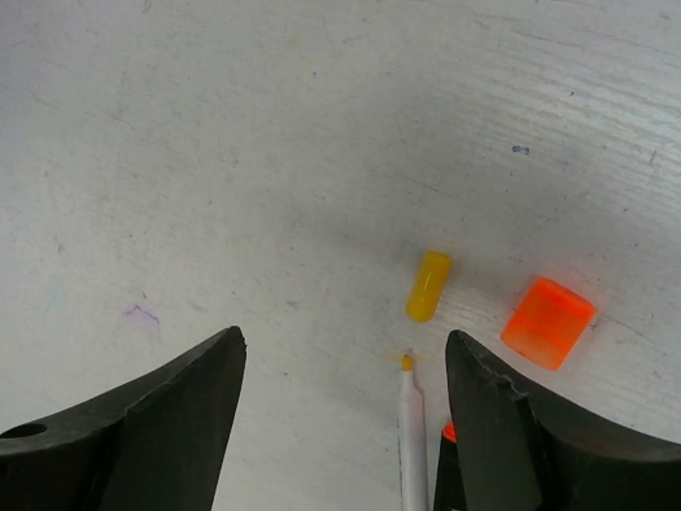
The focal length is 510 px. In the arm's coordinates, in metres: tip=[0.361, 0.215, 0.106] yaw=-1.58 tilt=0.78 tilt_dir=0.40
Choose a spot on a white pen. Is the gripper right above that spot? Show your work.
White pen: at (411, 404)
Spot straight below the gripper: (419, 289)
Gap right in the picture ≈ -0.002 m
Gap up in the picture ≈ -0.056 m
Picture right, in the arm's axes = (cos(yaw), sin(yaw)) = (cos(-1.58), sin(-1.58)) = (-0.009, -1.000)
Picture up, in the arm's axes = (-sin(yaw), cos(yaw)) = (1.000, -0.009)
Move = gap right × picture right + gap up × picture up = -0.002 × (-0.009, -1.000) + (-0.056) × (1.000, -0.009) = (-0.056, 0.003) m
New position = tip + move = (0.361, 0.215) + (-0.056, 0.003) = (0.305, 0.218) m
Length of the move = √((-0.056)² + 0.003²) = 0.056 m
Lined up (within 0.02 m)? 0.056 ≥ 0.02, so no
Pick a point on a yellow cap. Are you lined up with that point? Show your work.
Yellow cap: at (435, 267)
Spot straight below the gripper: (419, 289)
Gap right in the picture ≈ 0.007 m
Gap up in the picture ≈ 0.010 m
Picture right, in the arm's axes = (cos(yaw), sin(yaw)) = (cos(-1.58), sin(-1.58)) = (-0.009, -1.000)
Picture up, in the arm's axes = (-sin(yaw), cos(yaw)) = (1.000, -0.009)
Move = gap right × picture right + gap up × picture up = 0.007 × (-0.009, -1.000) + 0.010 × (1.000, -0.009) = (0.010, -0.007) m
New position = tip + move = (0.361, 0.215) + (0.010, -0.007) = (0.371, 0.208) m
Length of the move = √(0.010² + (-0.007)²) = 0.012 m
Lined up (within 0.02 m)? 0.012 < 0.02, so yes
